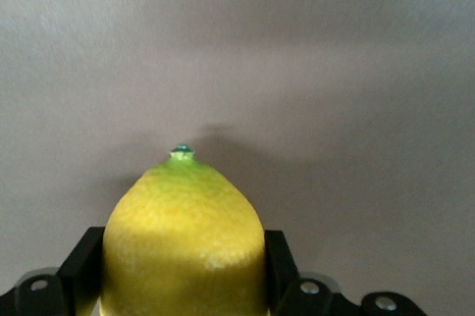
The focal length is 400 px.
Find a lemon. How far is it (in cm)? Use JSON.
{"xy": [182, 253], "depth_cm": 11.9}
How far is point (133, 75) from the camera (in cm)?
16.7
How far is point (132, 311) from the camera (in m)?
0.121
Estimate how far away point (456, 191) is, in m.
0.174
